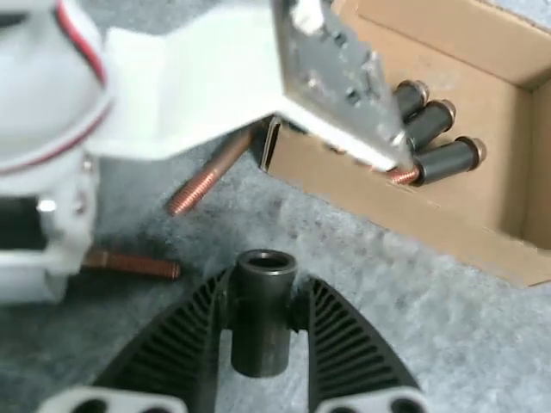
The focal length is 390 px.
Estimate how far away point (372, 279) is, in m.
0.185
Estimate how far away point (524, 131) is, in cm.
25.4
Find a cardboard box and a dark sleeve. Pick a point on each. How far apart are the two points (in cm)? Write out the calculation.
Cardboard box: pixel (362, 185), depth: about 17.8 cm
Dark sleeve: pixel (263, 318), depth: about 11.3 cm
Offset across the image: about 5.9 cm
Depth offset = 17.8 - 11.3 = 6.5 cm
Straight-line distance = sqrt(offset across the image^2 + depth offset^2) = sqrt(5.9^2 + 6.5^2) = 8.8 cm
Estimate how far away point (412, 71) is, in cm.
25.8
